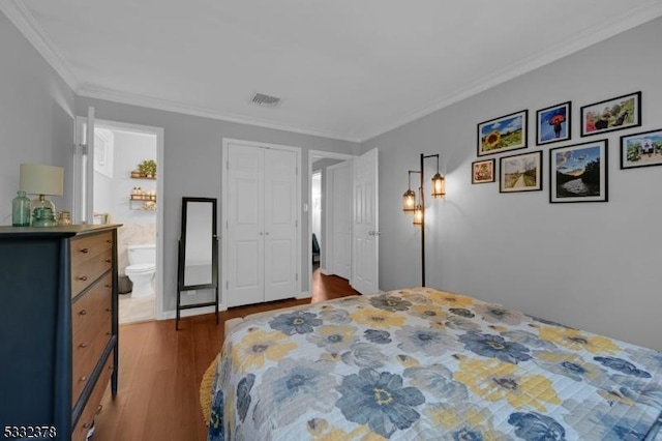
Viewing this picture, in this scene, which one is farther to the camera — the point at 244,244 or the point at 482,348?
the point at 244,244

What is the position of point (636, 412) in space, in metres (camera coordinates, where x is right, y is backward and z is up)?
(0.88, -0.80, -0.55)

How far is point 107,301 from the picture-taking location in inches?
67.6

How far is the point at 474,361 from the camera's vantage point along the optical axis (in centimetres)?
106

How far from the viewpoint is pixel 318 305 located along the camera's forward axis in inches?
67.9

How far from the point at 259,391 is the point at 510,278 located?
2.46m

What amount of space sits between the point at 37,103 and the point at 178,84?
108 cm

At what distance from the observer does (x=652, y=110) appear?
5.82 ft

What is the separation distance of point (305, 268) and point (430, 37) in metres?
3.13

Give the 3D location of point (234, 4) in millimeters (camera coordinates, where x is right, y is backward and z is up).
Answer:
(-615, -1766, 1372)

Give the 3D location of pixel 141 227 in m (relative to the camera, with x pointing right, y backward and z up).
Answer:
(-3.12, -4.56, -0.11)

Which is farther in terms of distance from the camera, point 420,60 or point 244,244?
point 244,244

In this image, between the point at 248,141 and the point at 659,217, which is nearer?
the point at 659,217

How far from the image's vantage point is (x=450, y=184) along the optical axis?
307cm

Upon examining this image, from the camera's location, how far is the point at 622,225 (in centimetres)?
189

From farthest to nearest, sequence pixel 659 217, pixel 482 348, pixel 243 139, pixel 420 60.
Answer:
1. pixel 243 139
2. pixel 420 60
3. pixel 659 217
4. pixel 482 348

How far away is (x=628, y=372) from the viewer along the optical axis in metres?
1.01

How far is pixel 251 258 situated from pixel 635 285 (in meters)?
3.61

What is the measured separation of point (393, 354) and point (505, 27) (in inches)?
91.3

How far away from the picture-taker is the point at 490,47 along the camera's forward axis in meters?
2.21

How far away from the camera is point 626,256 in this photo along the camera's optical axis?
1864mm

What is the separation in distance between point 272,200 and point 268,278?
1.09m

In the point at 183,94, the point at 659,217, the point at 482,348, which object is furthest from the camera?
the point at 183,94
